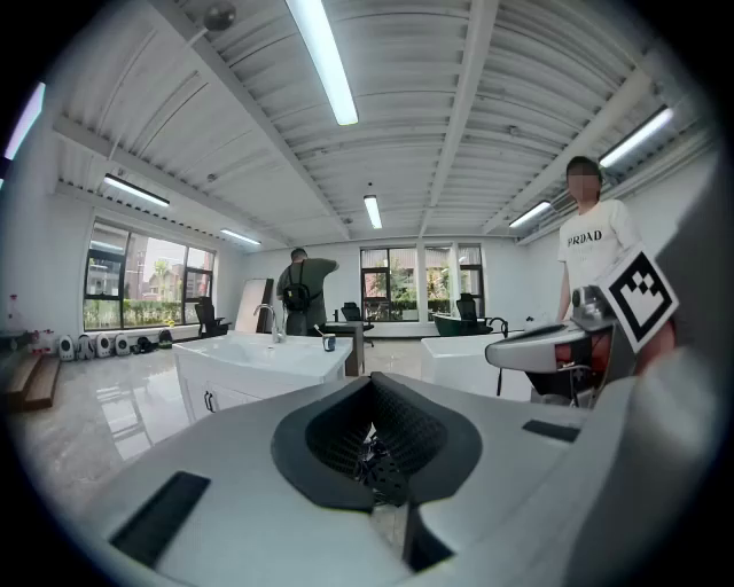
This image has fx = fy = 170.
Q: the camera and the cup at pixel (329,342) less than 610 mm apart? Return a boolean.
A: False
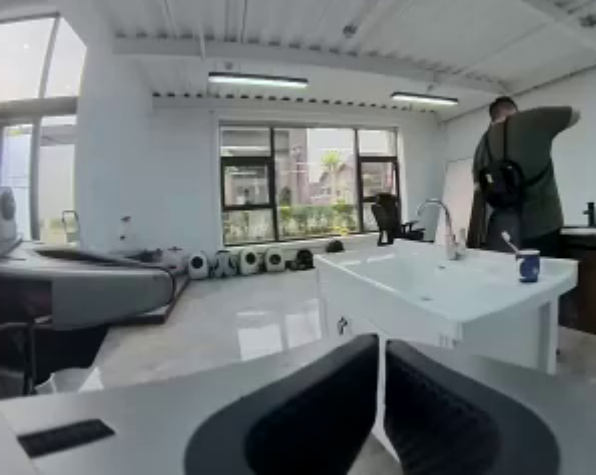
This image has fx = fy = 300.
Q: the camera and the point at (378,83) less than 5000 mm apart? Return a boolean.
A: True
